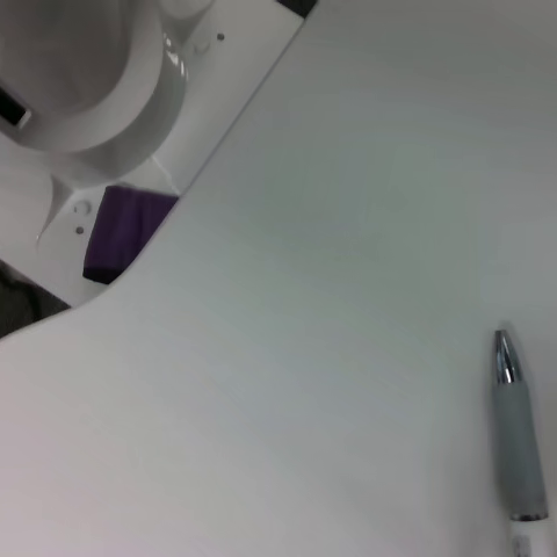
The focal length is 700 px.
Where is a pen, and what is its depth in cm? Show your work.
Position in the image: (518, 457)
Edge pixels: (497, 449), (537, 441)
Size in the image = sqrt((537 - 497)**2 + (449 - 441)**2) = 41 px
True size ~ 1.2 cm
Distance = focal length * true size / size in the image = 700 * 1.2 / 41 = 20.5 cm
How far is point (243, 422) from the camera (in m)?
0.214
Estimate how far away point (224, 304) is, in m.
0.219
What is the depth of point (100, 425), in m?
0.213
